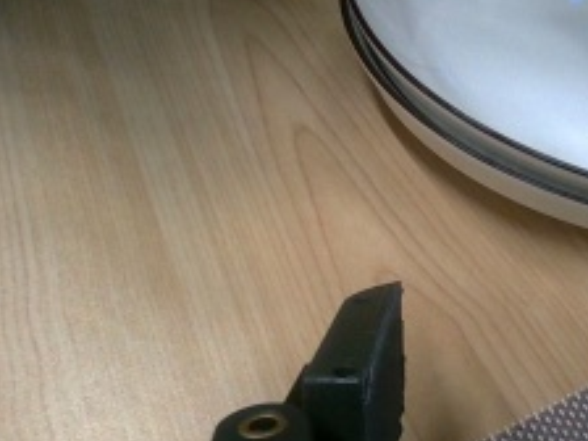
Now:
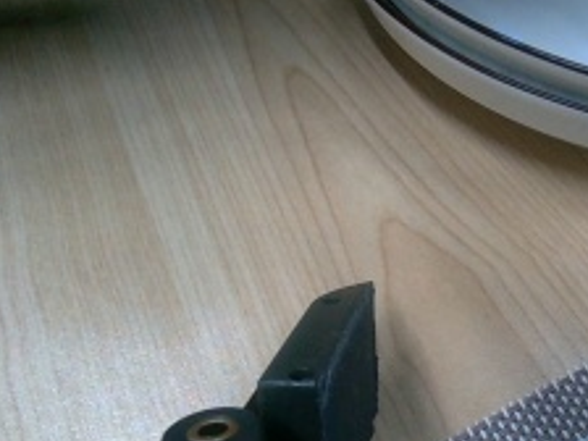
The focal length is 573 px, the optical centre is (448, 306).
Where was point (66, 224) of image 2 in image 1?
[95, 263]
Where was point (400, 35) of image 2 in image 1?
[400, 112]
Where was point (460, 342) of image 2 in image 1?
[442, 383]
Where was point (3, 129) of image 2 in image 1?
[38, 173]
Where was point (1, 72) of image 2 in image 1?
[36, 118]
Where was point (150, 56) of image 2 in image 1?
[172, 109]
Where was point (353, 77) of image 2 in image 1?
[355, 137]
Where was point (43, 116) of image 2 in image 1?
[74, 162]
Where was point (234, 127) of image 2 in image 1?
[247, 179]
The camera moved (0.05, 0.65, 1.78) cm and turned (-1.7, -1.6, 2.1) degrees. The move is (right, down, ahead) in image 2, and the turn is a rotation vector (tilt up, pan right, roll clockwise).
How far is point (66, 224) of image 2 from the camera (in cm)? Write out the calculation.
Same point in image 1: (95, 263)
Lens distortion: small
With the camera's turn undone = (95, 263) rotated by (1.7, 1.6, -2.1) degrees = (114, 259)
Disparity in x = 114 - 66 = 48 px
Pixels from centre = 114 - 448 = -334 px
Depth = (focal length * move right - pixels from centre * move ahead) / disparity = (573 * 0.05 - (-334) * 1.78) / 48 = (28.65 - (-594.52)) / 48 = 623.17 / 48 = 13.0 cm
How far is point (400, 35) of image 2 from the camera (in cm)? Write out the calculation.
Same point in image 1: (400, 112)
Lens distortion: small
With the camera's turn undone = (400, 112) rotated by (1.7, 1.6, -2.1) degrees = (408, 95)
Disparity in y = 95 - 35 = 60 px
Pixels from centre = 95 - 306 = -211 px
Depth = (focal length * move down - pixels from centre * move ahead) / disparity = (573 * 0.65 - (-211) * 1.78) / 60 = (372.45 - (-375.58)) / 60 = 748.03 / 60 = 12.5 cm
